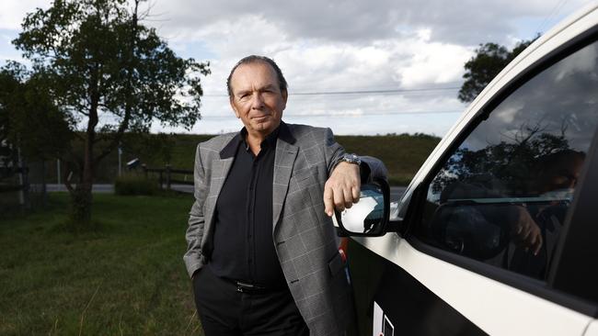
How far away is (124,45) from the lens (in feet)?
31.5

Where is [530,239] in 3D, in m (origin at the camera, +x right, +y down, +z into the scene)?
(0.50, 0.15, 1.17)

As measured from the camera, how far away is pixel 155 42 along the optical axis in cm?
1020

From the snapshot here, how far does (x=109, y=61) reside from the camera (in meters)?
9.36

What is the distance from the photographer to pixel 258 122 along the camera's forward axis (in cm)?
207

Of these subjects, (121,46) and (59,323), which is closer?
(59,323)

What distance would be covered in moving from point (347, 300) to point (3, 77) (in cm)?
1015

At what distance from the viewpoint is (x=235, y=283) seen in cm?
205

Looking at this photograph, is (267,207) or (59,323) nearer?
(267,207)

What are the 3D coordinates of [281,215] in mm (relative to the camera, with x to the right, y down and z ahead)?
(-60, 166, 1916)

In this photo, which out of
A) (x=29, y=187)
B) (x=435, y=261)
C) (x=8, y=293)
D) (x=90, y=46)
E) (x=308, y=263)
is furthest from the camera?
(x=29, y=187)

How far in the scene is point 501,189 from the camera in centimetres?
142

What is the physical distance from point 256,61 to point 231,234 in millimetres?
670

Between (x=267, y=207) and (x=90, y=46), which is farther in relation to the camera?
(x=90, y=46)

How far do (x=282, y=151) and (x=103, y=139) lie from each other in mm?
9331

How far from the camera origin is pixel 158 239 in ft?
30.4

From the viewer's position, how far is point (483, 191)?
1.52 meters

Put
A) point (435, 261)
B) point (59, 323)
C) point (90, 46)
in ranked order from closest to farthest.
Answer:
point (435, 261) → point (59, 323) → point (90, 46)

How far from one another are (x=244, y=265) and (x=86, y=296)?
13.0ft

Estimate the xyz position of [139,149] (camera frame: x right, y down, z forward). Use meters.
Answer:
(-3.14, -0.37, 10.77)

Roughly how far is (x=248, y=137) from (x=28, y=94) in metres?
8.25

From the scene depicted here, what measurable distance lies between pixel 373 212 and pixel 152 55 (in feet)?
30.8

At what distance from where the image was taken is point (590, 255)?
0.83 meters
